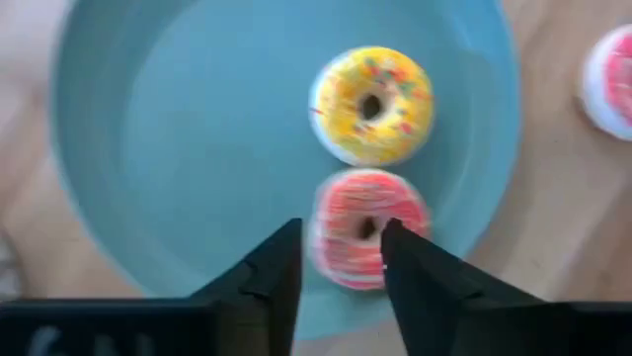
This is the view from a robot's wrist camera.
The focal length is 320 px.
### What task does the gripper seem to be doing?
It seems to be picking up or putting down a toy-like donut.

### What's the sideways correction so the jaws line up with the red donut at column 367, row 227? I need it in cm. Round it.
1 cm right

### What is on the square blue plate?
The plate is round; it holds two donuts.

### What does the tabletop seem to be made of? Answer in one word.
Wood

### How should I move — left/right, up/down — so the gripper aims at the yellow donut at column 372, row 104? I need it in cm. Round it.
1 cm right; 4 cm up

